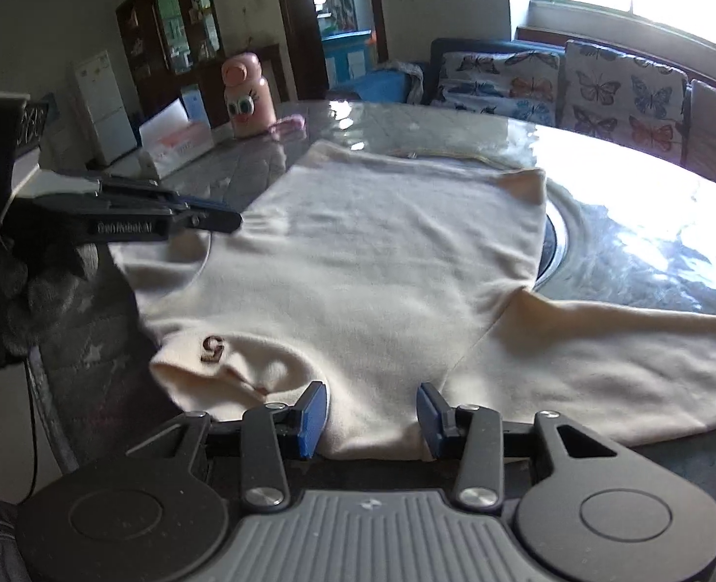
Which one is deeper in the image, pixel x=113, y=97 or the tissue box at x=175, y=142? pixel x=113, y=97
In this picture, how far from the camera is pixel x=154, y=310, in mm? 257 millimeters
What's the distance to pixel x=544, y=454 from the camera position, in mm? 65 millimeters
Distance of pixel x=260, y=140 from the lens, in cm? 57.9 centimeters
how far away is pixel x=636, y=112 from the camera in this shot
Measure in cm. 111.1 centimeters
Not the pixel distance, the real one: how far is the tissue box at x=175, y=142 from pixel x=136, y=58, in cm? 455.7 centimeters
